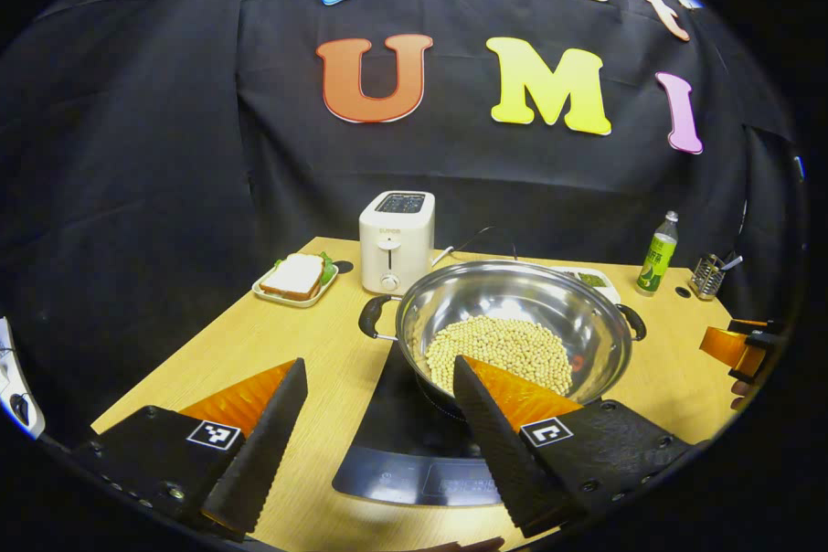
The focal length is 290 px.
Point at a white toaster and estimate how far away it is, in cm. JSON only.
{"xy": [397, 220], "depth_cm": 47.9}
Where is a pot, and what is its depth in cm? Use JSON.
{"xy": [502, 289], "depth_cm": 37.8}
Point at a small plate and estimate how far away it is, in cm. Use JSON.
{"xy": [266, 296], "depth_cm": 49.8}
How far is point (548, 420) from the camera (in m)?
0.064
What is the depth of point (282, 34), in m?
0.606
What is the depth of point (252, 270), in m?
0.913
